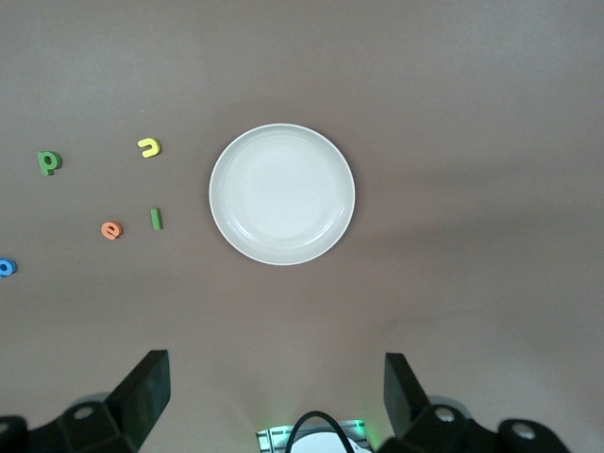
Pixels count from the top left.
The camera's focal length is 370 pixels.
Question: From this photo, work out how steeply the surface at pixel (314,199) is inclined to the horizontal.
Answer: 2 degrees

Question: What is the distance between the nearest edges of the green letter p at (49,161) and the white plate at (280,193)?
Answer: 20.8cm

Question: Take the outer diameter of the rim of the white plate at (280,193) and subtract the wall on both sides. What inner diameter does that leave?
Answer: 18.6cm

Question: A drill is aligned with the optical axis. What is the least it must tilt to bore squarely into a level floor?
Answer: 18 degrees

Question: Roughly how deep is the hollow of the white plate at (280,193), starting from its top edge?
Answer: 1.7cm

